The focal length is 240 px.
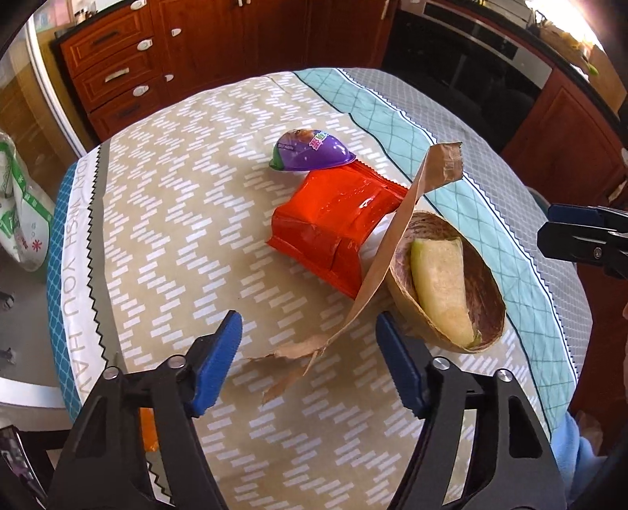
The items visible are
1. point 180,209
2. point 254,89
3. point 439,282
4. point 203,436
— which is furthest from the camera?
point 254,89

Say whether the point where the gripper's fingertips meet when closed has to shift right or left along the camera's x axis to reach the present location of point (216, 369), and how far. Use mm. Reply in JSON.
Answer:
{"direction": "left", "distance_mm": 32}

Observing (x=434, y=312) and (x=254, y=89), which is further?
(x=254, y=89)

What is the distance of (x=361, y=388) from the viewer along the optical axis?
128mm

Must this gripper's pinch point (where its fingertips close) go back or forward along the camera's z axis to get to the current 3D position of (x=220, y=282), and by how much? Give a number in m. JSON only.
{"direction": "forward", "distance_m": 0.020}

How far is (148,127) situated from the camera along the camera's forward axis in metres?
0.22

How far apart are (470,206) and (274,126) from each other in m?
0.22

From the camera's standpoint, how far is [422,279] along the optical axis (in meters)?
0.15

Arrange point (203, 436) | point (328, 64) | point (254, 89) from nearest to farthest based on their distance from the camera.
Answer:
point (203, 436) → point (254, 89) → point (328, 64)

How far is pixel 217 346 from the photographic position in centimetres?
8.1

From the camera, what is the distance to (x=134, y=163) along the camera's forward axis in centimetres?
19.6

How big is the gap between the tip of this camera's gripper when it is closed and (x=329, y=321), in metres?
0.02

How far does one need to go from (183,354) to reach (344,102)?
316 mm

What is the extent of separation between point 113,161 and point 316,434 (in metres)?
0.33

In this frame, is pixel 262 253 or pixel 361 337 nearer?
pixel 361 337

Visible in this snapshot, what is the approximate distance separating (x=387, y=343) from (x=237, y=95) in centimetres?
31.1

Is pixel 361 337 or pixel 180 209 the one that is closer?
pixel 361 337

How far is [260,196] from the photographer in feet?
0.60

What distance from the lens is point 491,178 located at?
23.0cm

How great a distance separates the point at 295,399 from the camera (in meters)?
0.12

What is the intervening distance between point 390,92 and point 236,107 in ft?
0.77

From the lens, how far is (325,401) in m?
0.12

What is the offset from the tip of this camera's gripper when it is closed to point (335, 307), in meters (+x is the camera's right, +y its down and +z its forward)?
(0.019, -0.001, 0.019)

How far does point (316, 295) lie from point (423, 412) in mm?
102

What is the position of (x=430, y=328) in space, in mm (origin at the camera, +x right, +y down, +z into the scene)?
(60, 35, 102)

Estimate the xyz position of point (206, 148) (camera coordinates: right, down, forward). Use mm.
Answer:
(-98, -105, 205)

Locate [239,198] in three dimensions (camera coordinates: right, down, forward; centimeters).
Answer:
(-5.3, -4.4, 18.0)
